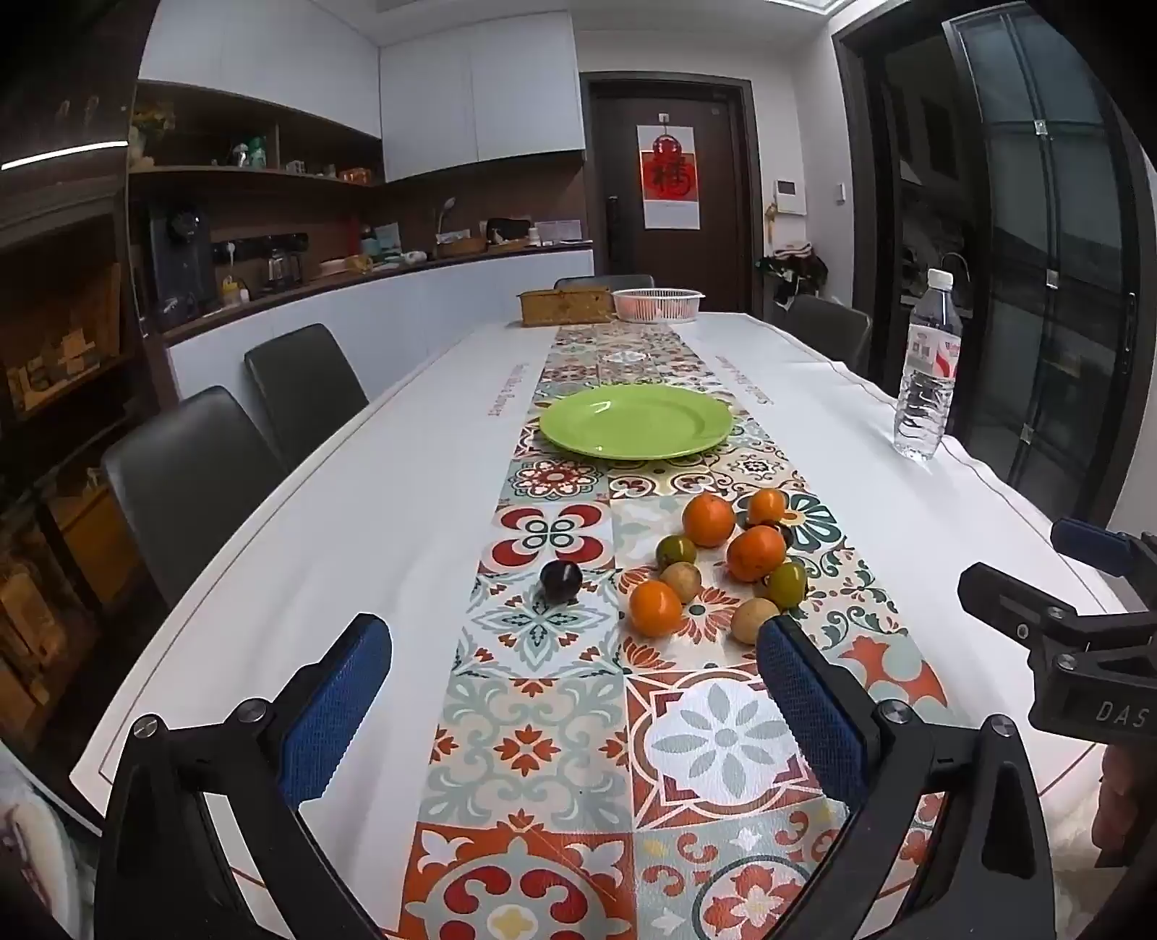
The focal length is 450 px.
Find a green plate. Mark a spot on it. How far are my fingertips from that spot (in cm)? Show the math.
Where the fingertips would meet: pixel (572, 607), depth ≈ 13.1 cm
Green plate: pixel (616, 422), depth ≈ 51.5 cm
Ahead = object depth - fingertip depth = 51.5 - 13.1 = 38.4 cm
Right of the fingertips ≈ 5.0 cm
Down from the fingertips ≈ -11.5 cm
Straight-line distance = √(ahead² + right² + down²) = √(38.4² + 5.0² + (-11.5)²) = 40.4 cm
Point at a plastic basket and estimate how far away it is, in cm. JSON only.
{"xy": [644, 305], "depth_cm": 111.9}
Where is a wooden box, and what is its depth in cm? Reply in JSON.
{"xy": [572, 305], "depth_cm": 114.5}
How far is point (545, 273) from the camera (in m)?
1.953
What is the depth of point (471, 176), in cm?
187.0
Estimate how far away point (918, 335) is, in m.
0.349
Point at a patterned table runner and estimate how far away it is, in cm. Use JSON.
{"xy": [616, 782], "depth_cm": 17.1}
